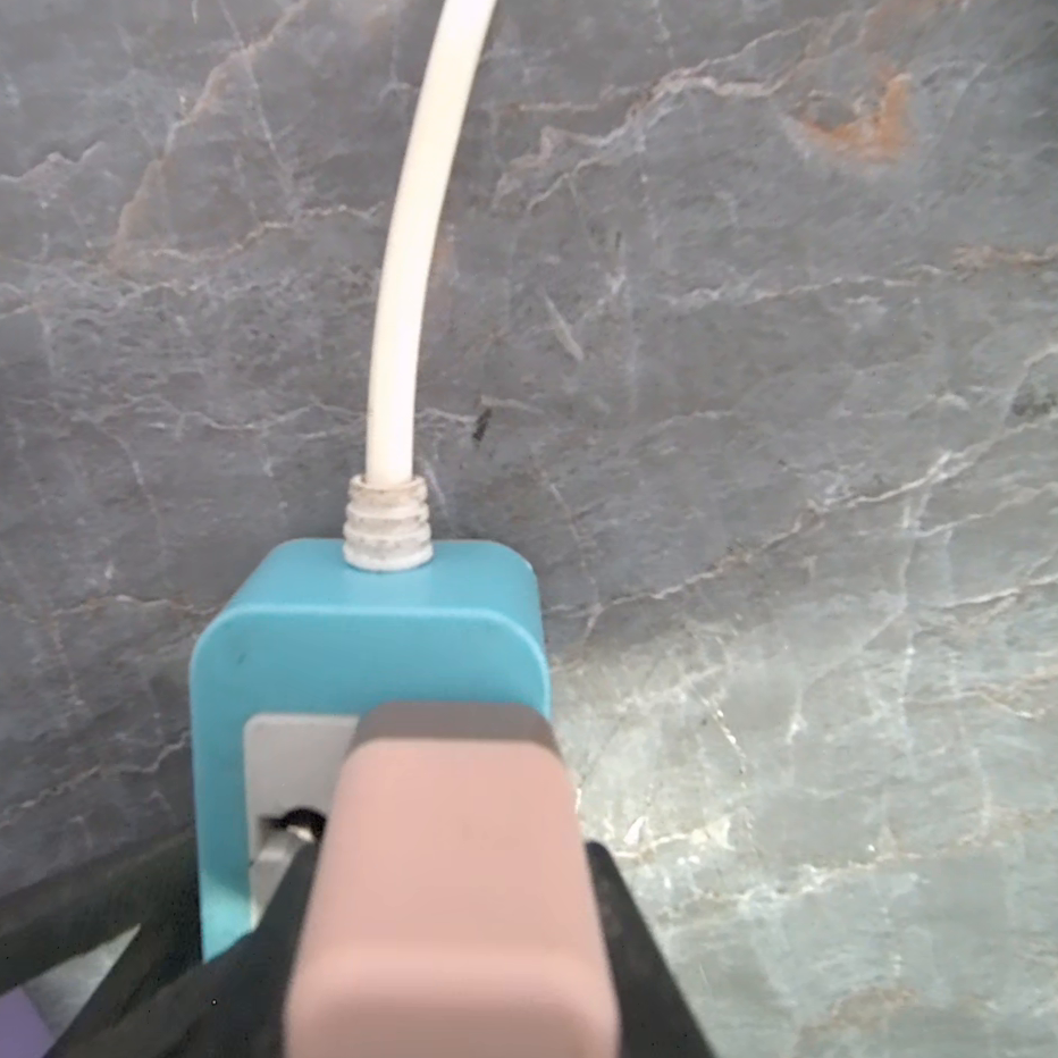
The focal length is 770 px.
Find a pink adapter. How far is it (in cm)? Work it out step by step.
Position in the image: (451, 1014)
Endpoints: (302, 930), (601, 930)
Size in the image = 601 - 302 = 299 px
Real size ~ 2.4 cm
Depth = focal length * real size / size in the image = 770 * 2.4 / 299 = 6.2 cm
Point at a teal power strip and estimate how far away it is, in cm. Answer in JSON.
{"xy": [330, 640], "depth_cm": 10.0}
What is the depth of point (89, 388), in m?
0.134
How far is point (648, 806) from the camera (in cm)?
13.9
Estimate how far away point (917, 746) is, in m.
0.136
